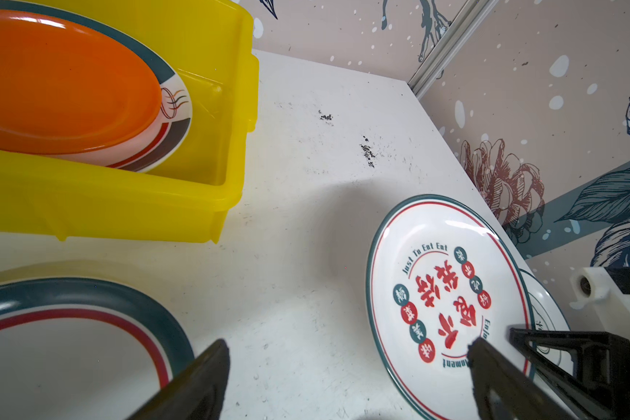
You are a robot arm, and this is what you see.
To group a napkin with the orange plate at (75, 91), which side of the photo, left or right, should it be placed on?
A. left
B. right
A
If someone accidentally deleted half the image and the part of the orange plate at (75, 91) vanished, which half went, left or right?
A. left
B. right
A
